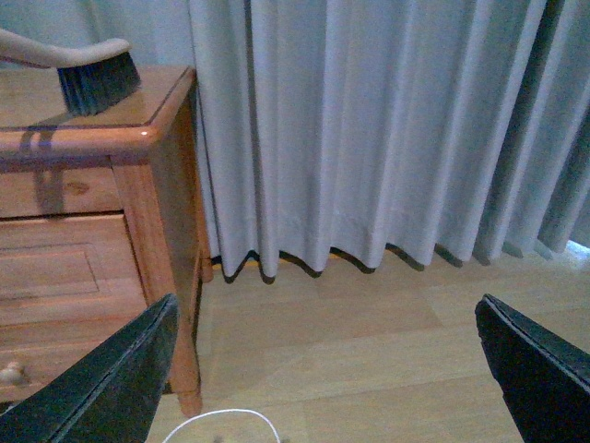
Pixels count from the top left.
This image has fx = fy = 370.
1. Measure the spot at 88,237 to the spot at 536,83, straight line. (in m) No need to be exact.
0.85 m
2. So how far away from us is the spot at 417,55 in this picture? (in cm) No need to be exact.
69 cm or so.
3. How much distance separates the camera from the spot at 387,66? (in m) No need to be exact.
About 0.70 m from the camera.
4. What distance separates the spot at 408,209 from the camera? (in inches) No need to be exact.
The depth is 36 in.
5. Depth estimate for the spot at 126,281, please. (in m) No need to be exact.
Roughly 0.45 m.
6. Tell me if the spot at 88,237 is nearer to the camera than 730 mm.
yes
